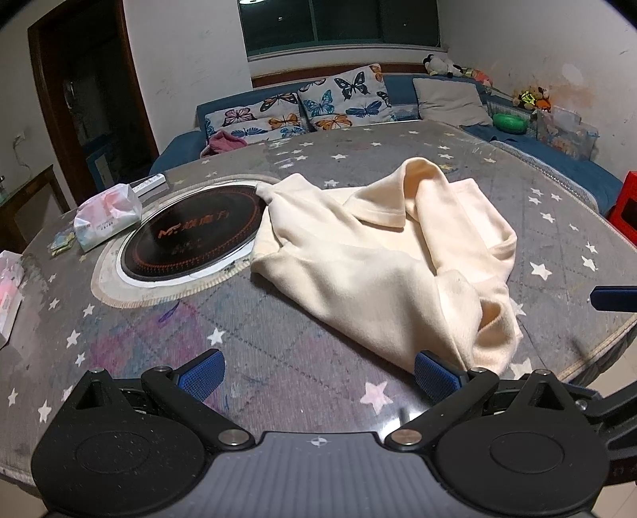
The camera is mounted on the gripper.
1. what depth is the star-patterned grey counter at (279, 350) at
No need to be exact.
The camera is 0.22 m from the star-patterned grey counter at (279, 350).
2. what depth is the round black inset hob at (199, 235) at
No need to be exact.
The camera is 0.37 m from the round black inset hob at (199, 235).
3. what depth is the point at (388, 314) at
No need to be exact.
The camera is 0.19 m from the point at (388, 314).
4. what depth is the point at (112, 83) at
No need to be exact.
The camera is 2.38 m from the point at (112, 83).
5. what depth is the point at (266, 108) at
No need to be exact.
The camera is 1.65 m from the point at (266, 108).
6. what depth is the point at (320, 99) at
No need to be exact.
The camera is 1.69 m from the point at (320, 99).
